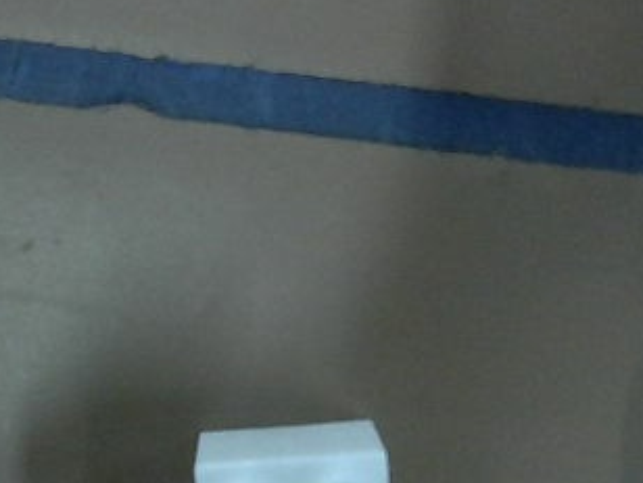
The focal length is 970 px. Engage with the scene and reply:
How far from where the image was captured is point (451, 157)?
174 millimetres

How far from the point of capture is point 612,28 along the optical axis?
0.174 m

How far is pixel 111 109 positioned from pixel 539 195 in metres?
0.077

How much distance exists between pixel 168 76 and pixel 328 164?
3.2cm

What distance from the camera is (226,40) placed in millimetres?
169

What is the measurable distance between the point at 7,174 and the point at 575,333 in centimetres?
10.5

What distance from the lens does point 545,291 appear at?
177 mm

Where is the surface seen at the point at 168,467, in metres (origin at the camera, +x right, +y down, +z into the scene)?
(-0.028, 0.042, 0.175)

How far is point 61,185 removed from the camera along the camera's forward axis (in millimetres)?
170

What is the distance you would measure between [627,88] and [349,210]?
0.052 meters

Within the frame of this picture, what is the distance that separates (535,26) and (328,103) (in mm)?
38

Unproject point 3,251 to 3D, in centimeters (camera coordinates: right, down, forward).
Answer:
(-5.7, 0.2, 17.0)

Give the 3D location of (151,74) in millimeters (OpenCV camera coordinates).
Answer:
(-29, -29, 168)

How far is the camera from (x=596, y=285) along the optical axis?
0.582ft

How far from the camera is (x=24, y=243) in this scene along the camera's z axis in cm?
17.0

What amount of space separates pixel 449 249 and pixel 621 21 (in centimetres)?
4.8

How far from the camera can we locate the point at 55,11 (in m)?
0.167

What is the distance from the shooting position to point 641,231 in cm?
17.7
